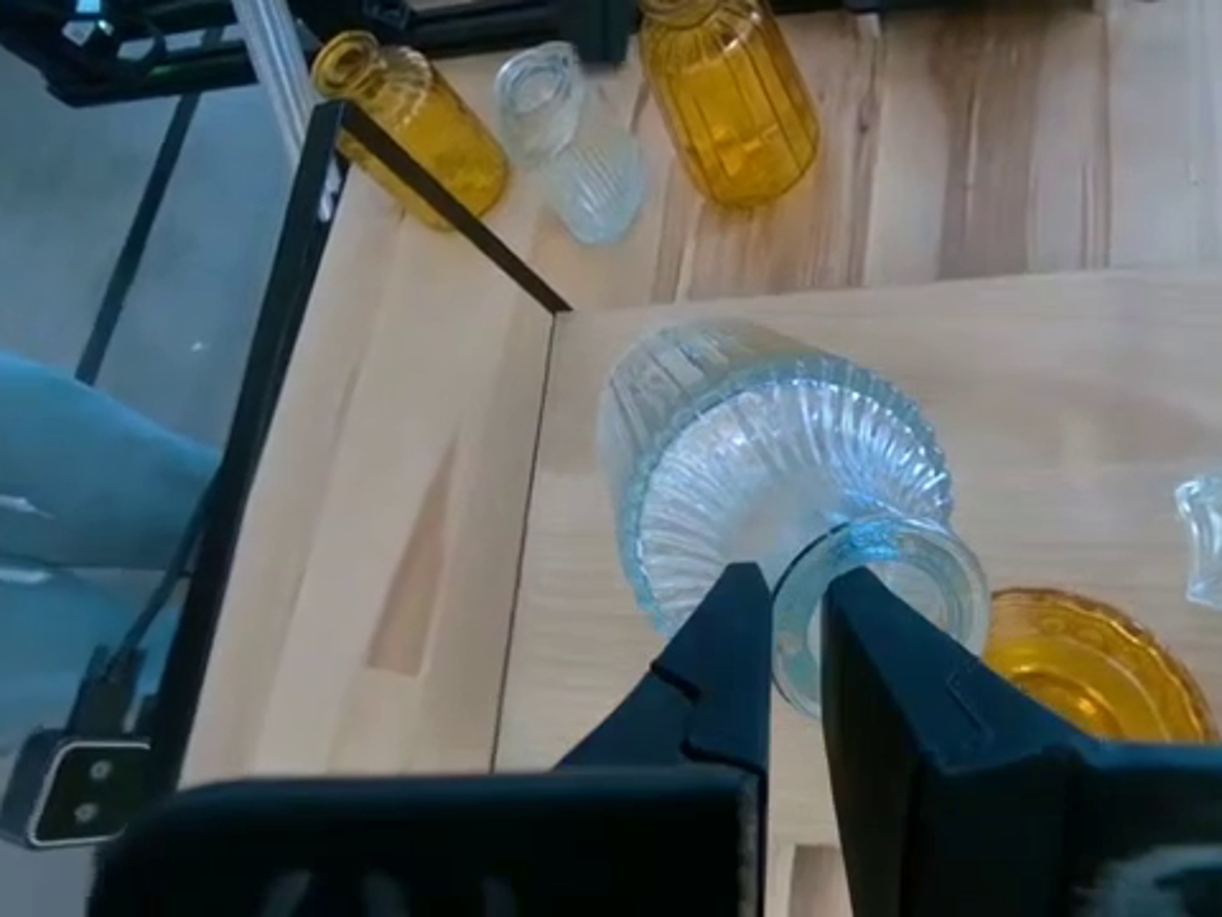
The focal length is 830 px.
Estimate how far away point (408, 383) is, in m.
0.429
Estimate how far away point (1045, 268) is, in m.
0.342
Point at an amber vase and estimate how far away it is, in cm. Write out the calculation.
Position in the image: (721, 67)
Opposite edges: (666, 117), (795, 64)
Span in pixels = √((795 - 666)² + (117 - 64)²) = 139 px
Actual span ≈ 5.9 cm
Distance = focal length × actual span / span in pixels = 830 × 5.9 / 139 = 35.2 cm
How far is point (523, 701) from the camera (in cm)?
32.0
